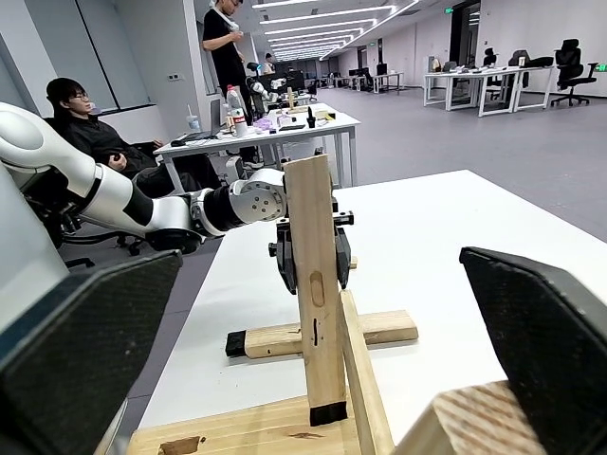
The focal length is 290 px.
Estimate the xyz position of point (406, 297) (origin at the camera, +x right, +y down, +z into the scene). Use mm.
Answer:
(132, 80, 412)

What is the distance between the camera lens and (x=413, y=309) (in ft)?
1.276

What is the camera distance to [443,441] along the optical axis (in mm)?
65

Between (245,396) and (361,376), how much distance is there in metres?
0.221

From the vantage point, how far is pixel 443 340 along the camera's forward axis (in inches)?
13.39

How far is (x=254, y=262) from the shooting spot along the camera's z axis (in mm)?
568

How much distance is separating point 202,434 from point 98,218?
0.267m

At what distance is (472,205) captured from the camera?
611 millimetres

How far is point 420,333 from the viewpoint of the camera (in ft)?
1.159

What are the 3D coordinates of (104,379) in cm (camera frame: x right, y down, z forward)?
(-4.4, 2.9, 6.1)

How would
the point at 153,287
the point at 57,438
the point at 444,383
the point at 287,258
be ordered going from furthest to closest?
1. the point at 444,383
2. the point at 287,258
3. the point at 153,287
4. the point at 57,438

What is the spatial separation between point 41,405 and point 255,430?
0.855ft

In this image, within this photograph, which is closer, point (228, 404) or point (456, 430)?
point (456, 430)

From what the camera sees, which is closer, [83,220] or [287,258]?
[287,258]

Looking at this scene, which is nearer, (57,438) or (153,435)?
(57,438)

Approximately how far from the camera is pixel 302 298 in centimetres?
24.0

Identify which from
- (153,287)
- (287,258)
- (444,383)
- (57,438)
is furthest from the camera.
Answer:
(444,383)

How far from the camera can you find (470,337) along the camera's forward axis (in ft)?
1.102

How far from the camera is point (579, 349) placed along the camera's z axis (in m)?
0.052

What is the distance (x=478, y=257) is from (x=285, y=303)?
38.1 cm

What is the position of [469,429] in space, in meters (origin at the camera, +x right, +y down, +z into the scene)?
(0.035, 0.042, 0.065)

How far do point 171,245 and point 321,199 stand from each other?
10.37 inches

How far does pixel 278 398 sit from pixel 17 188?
334 millimetres
